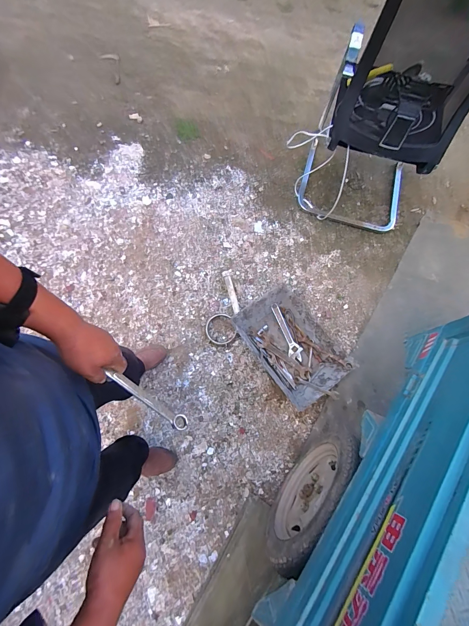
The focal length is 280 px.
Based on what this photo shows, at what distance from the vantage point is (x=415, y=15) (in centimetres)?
151.1

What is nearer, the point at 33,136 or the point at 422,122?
the point at 422,122

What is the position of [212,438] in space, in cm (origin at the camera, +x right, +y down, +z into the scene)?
(-8.8, 50.0, 111.0)

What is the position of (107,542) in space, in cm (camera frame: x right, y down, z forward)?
(-17.6, 31.6, 38.4)

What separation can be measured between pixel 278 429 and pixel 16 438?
1049 millimetres

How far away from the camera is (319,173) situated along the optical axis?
1568mm

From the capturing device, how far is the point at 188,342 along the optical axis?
49.69 inches

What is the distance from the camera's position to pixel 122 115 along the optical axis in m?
1.65

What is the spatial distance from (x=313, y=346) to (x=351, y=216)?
2.496 feet

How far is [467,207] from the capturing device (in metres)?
1.51

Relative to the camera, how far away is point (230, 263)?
1383 millimetres

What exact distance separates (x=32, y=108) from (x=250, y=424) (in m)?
2.12

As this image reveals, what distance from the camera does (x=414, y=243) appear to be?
1.44 m

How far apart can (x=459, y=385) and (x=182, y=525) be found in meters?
1.01

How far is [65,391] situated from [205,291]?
980mm

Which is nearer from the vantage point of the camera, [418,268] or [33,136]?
[418,268]

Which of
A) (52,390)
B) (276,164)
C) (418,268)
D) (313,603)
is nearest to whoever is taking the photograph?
(52,390)

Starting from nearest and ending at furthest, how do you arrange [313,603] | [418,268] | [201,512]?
[313,603] → [201,512] → [418,268]

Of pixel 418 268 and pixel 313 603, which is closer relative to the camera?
pixel 313 603

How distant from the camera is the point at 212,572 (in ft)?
3.18

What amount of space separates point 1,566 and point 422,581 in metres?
0.51

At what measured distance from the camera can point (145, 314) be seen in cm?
129.9

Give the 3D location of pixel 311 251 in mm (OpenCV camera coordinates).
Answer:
(395, -316, 1420)
